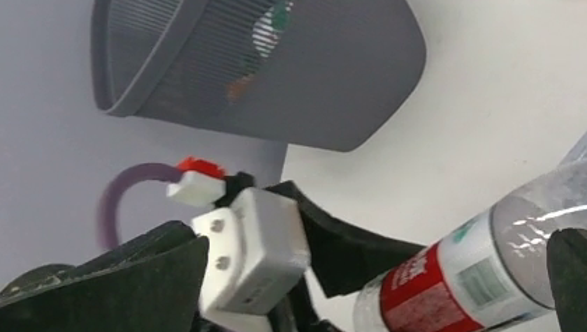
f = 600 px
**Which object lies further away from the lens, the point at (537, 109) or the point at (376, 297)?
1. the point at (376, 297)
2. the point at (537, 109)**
2. the point at (537, 109)

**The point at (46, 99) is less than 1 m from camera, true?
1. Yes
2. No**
1. Yes

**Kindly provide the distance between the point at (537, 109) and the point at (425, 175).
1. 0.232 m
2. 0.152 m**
2. 0.152 m

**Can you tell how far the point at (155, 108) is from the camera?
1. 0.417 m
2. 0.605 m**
2. 0.605 m

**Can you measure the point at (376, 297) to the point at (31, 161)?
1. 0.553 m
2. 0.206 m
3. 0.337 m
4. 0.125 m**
1. 0.553 m

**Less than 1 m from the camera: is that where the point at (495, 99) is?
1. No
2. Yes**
2. Yes

